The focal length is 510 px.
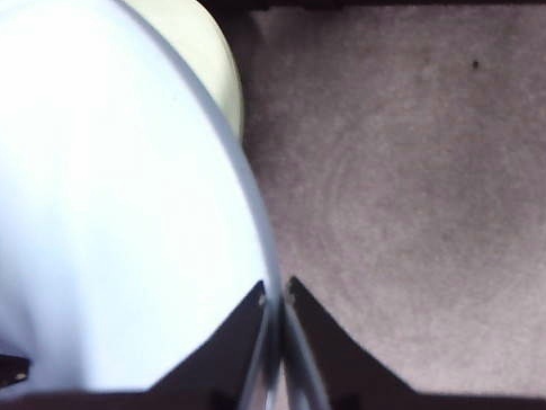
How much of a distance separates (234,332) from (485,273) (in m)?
0.175

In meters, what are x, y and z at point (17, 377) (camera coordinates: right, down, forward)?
(-0.101, 0.068, 0.204)

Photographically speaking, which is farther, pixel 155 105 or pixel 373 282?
pixel 373 282

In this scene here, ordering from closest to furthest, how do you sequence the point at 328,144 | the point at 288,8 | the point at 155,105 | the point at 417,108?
the point at 155,105
the point at 417,108
the point at 328,144
the point at 288,8

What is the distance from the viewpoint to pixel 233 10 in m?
0.336

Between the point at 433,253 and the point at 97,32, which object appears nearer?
the point at 97,32

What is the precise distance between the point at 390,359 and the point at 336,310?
0.124 feet

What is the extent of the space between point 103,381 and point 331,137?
0.574ft

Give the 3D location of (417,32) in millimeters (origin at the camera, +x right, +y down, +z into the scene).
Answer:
(76, -91, 266)

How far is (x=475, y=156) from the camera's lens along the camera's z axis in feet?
0.801

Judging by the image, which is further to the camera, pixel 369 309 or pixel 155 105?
pixel 369 309

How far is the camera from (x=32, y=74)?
0.167 metres

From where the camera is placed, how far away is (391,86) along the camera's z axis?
10.68 inches

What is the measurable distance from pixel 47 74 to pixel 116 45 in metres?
0.032

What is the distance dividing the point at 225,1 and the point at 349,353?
0.941 ft

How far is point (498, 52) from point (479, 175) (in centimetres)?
6.0

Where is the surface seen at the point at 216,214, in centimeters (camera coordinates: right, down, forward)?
(-1.6, 0.3, 14.5)

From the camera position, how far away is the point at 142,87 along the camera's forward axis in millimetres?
148

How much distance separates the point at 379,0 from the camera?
0.274 meters

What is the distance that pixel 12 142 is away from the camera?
0.592 feet

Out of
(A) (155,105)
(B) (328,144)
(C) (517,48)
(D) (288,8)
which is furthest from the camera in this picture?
(D) (288,8)

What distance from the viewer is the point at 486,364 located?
0.771 feet

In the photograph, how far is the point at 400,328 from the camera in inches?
10.20
